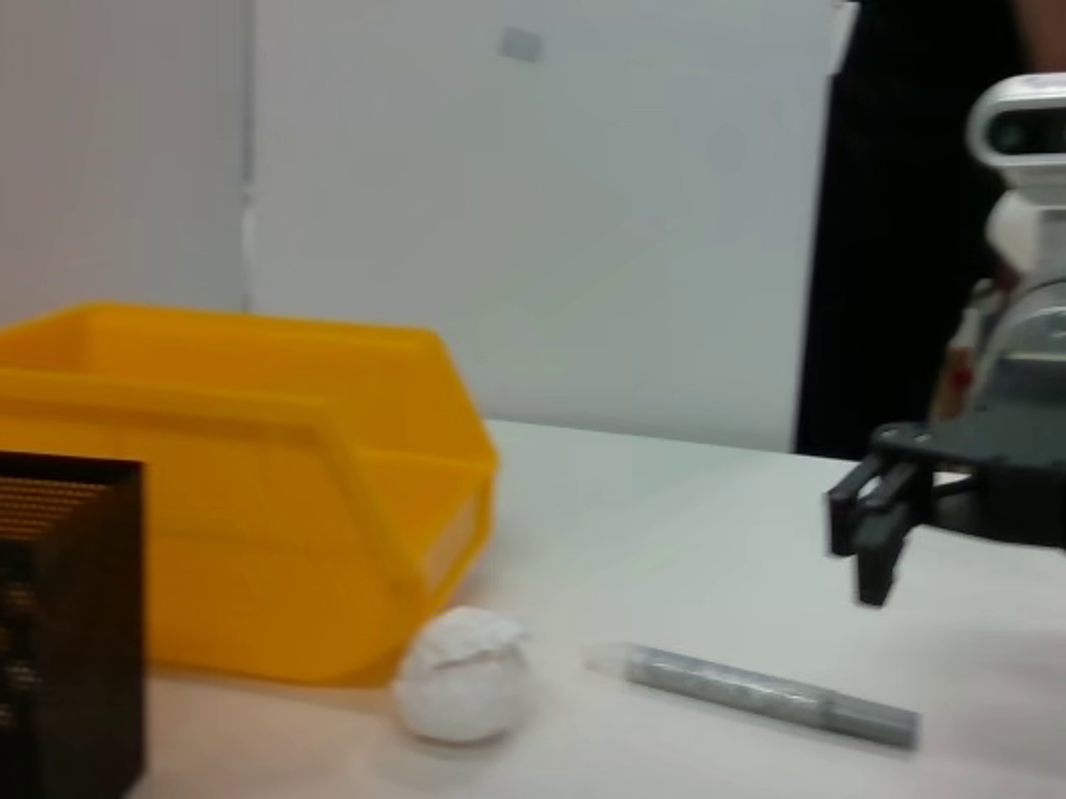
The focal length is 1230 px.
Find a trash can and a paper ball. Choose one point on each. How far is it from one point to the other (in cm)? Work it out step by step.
Trash can: pixel (221, 475), depth ~ 46.5 cm
Paper ball: pixel (457, 672), depth ~ 43.6 cm
Difference across the image ~ 11.2 cm
Depth difference = 46.5 - 43.6 = 2.9 cm
Total distance = sqrt(difference across the image**2 + depth difference**2) = sqrt(11.2**2 + 2.9**2) = 11.6 cm
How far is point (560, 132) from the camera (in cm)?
84.0
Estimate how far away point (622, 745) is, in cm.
45.2
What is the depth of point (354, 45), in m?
0.860
